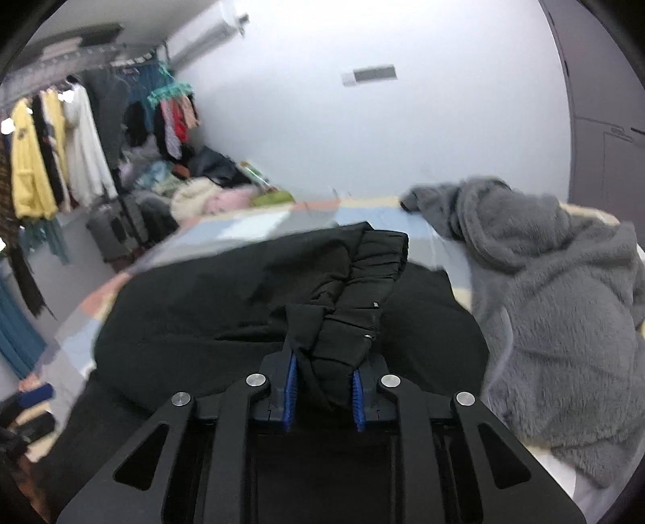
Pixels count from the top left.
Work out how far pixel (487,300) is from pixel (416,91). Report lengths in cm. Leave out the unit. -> 141.0
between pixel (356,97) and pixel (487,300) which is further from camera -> pixel (356,97)
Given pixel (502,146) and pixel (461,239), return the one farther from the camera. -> pixel (502,146)
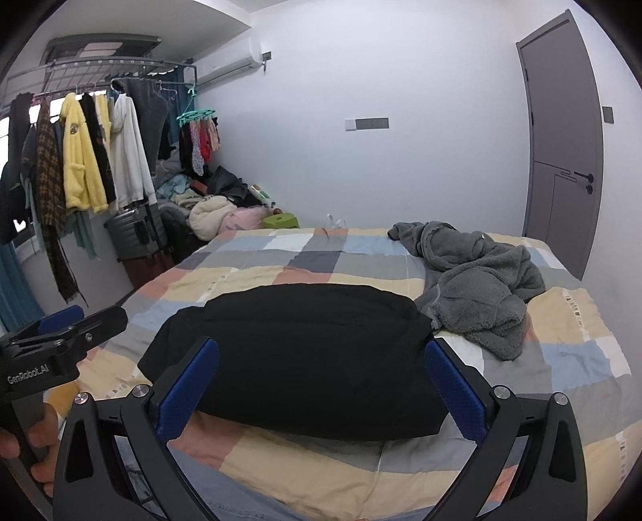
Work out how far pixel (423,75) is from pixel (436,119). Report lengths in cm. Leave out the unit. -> 36.5
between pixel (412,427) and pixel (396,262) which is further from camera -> pixel (396,262)
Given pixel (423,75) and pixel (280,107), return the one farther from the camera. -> pixel (280,107)
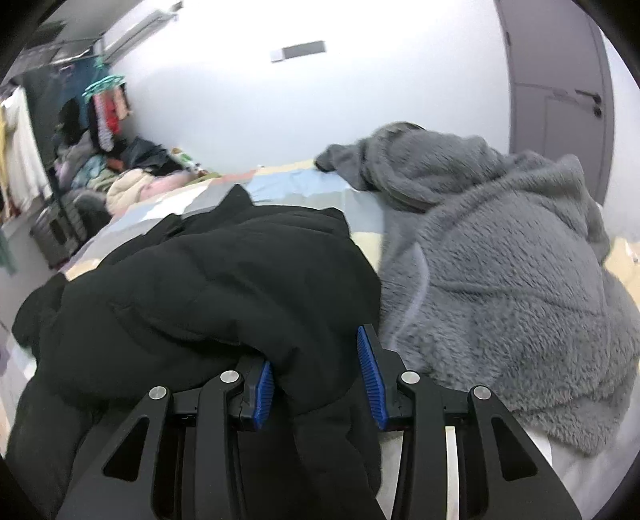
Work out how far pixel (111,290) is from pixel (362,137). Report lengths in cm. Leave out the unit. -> 153.8
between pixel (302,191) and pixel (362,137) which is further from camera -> pixel (362,137)
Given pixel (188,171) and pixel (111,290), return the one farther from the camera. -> pixel (188,171)
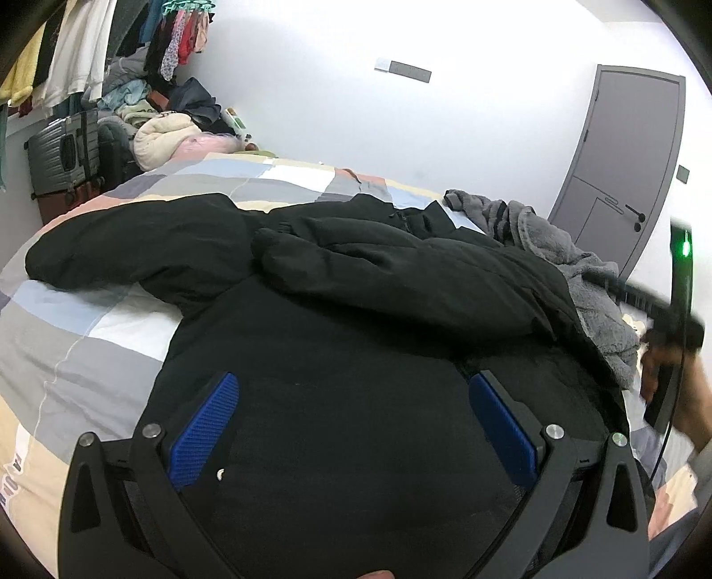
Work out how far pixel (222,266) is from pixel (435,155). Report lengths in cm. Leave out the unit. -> 166.1
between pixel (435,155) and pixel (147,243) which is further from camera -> pixel (435,155)
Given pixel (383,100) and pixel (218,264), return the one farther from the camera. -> pixel (383,100)
